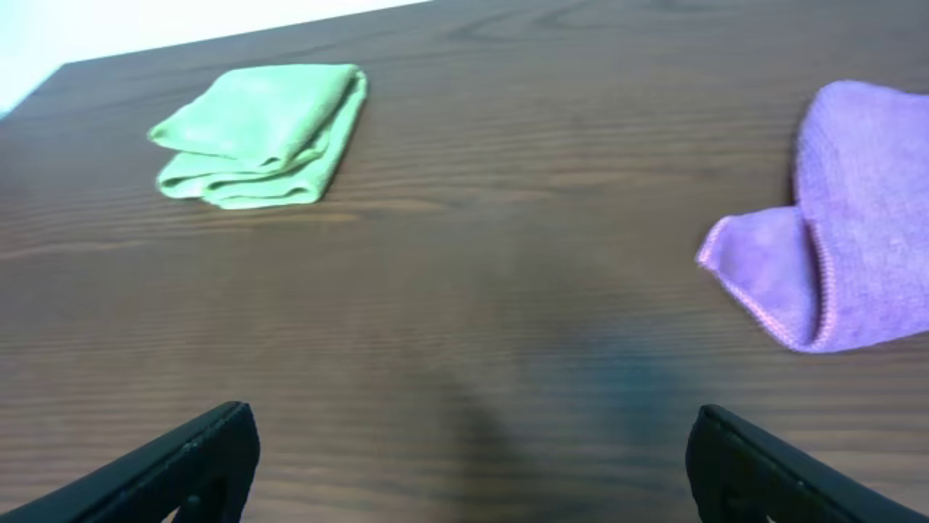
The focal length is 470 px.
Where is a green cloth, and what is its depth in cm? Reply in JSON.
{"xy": [259, 135], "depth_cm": 35.5}
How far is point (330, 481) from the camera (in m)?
0.211
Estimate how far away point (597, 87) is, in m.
0.372
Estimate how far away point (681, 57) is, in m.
0.381
